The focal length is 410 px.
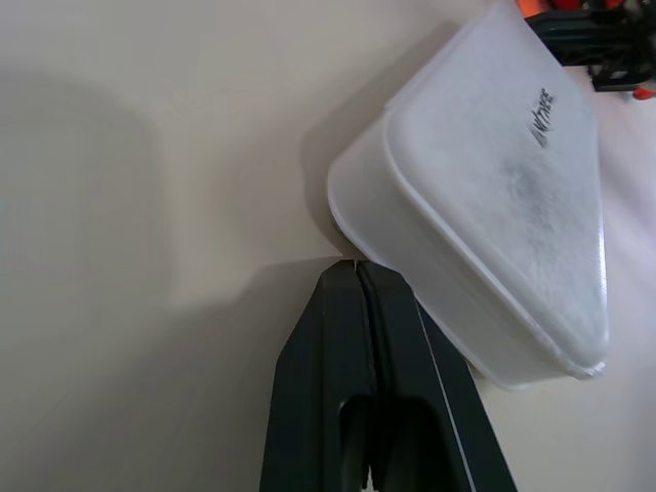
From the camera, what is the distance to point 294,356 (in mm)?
63

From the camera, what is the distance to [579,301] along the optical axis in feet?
0.325

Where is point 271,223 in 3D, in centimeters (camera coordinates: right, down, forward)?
(-1.4, -0.6, 9.8)

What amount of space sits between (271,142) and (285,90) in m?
0.020

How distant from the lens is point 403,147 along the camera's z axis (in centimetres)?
8.5

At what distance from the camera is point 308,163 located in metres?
0.111

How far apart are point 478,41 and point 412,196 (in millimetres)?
84

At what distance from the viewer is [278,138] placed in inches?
4.26

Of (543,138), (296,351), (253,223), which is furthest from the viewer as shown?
(543,138)

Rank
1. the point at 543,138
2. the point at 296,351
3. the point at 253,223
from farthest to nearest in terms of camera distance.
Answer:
the point at 543,138 → the point at 253,223 → the point at 296,351

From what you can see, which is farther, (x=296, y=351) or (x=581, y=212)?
(x=581, y=212)

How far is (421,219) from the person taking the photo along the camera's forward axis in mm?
86

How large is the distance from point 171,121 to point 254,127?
0.021m

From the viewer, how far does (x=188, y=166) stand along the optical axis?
91 mm

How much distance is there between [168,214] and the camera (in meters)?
0.085

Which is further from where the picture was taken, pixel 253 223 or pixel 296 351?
pixel 253 223

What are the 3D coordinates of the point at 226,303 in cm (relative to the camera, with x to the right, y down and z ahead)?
(-2.1, 1.2, 8.5)

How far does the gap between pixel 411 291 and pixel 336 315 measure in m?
0.015

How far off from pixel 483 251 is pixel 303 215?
4.4 centimetres

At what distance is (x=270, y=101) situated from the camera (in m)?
0.111

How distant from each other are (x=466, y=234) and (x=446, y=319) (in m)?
0.025

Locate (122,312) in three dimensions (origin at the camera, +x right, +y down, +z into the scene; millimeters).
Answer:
(-38, 12, 74)
